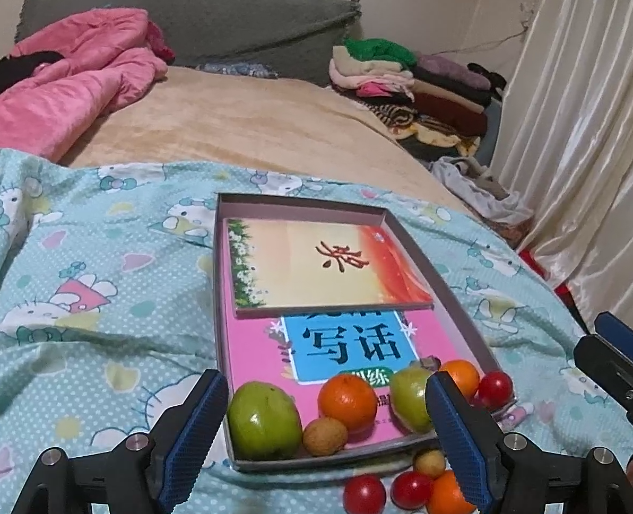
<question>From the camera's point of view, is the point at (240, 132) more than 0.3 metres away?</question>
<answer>yes</answer>
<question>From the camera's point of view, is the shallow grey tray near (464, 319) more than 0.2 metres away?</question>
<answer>yes</answer>
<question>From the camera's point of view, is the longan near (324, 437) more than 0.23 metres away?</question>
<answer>no</answer>
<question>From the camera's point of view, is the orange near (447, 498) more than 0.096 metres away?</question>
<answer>yes</answer>
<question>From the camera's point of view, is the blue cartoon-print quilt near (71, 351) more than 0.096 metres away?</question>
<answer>yes</answer>
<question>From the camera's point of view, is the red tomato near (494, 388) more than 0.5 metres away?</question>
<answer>no</answer>
